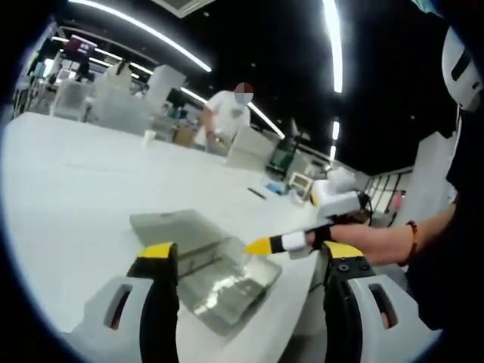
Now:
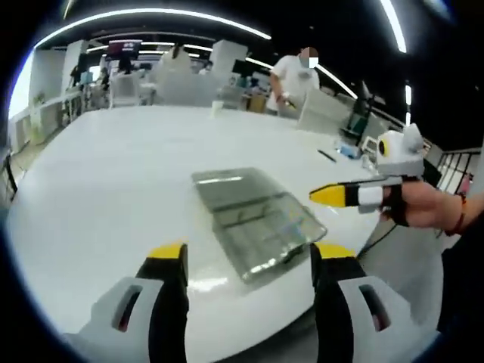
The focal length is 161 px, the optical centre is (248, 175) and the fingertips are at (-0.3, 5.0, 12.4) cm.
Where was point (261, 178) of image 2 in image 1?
[202, 222]
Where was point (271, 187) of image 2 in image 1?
[214, 232]
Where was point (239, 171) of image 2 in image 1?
[179, 214]
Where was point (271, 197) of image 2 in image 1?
[218, 243]
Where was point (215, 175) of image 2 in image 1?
[155, 219]
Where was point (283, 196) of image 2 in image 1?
[228, 240]
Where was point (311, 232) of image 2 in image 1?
[266, 274]
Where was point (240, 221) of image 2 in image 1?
[191, 270]
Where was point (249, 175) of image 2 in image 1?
[190, 219]
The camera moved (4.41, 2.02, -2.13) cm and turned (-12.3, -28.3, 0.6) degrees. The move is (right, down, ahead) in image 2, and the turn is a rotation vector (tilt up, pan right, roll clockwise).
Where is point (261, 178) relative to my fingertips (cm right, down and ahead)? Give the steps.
Match in image 1: (202, 222)
Lens distortion: too large to triangulate
Depth by eye ~ 38.0 cm
Right of the camera ~ 3.0 cm
Down from the camera ~ 0.5 cm
Offset = (right, down, depth) - fingertips = (3.0, 0.5, 38.0) - (-0.3, 5.0, 12.4) = (3.3, -4.5, 25.6) cm
If I closed now, would that point be between the fingertips? no
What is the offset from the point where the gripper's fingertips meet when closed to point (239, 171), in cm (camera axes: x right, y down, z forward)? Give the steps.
Match in image 1: (179, 214)
Lens distortion: too large to triangulate
Depth by eye ~ 38.0 cm
Right of the camera ~ -2.1 cm
Down from the camera ~ -1.1 cm
Offset = (right, down, depth) - fingertips = (-2.1, -1.1, 38.0) - (-0.3, 5.0, 12.4) = (-1.8, -6.1, 25.6) cm
If I closed now, would that point be between the fingertips? no
